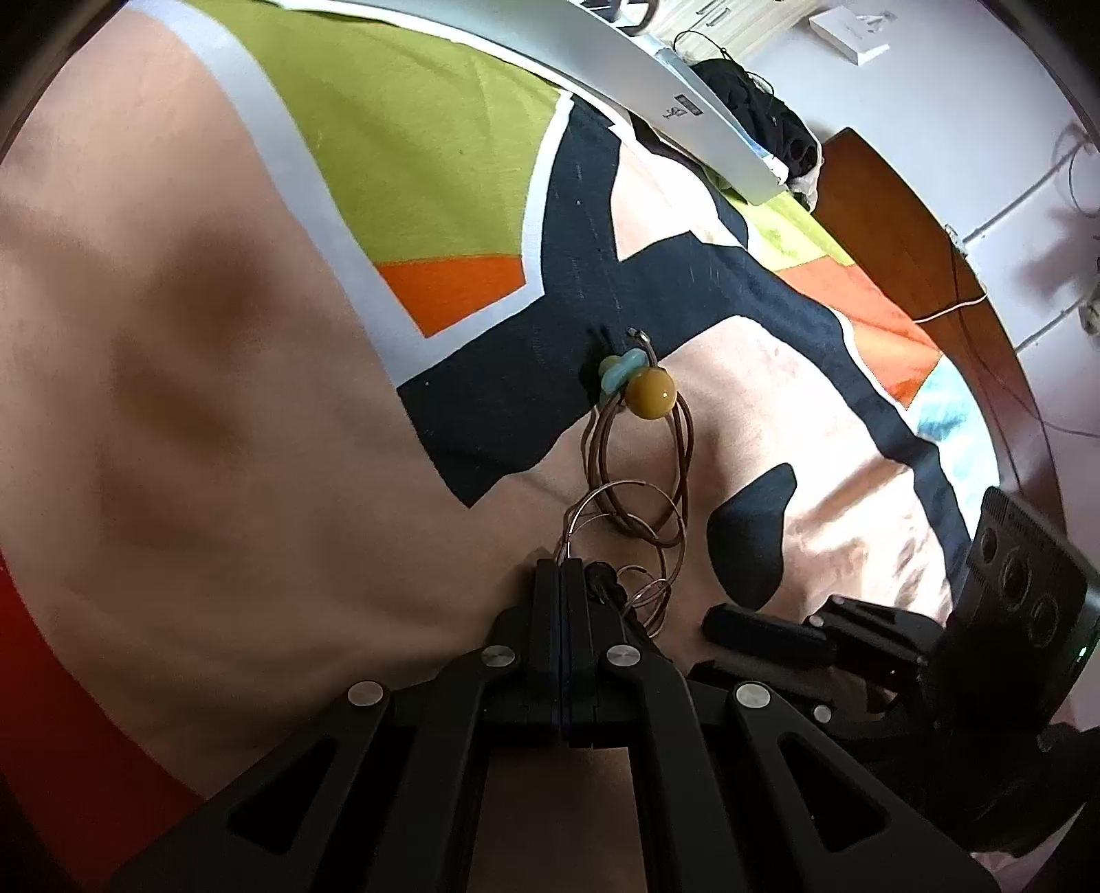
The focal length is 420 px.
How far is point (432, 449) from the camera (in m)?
0.098
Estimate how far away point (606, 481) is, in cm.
13.7
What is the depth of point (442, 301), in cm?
10.0
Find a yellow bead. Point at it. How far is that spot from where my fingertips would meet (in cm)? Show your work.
Where the fingertips would meet: at (552, 572), depth ≈ 13.1 cm
Yellow bead: at (651, 392), depth ≈ 13.4 cm
Forward = object depth - fingertip depth = 13.4 - 13.1 = 0.3 cm
Right of the fingertips ≈ 3.2 cm
Down from the fingertips ≈ -5.8 cm
Total distance = √(forward² + right² + down²) = √(0.3² + 3.2² + (-5.8)²) = 6.6 cm
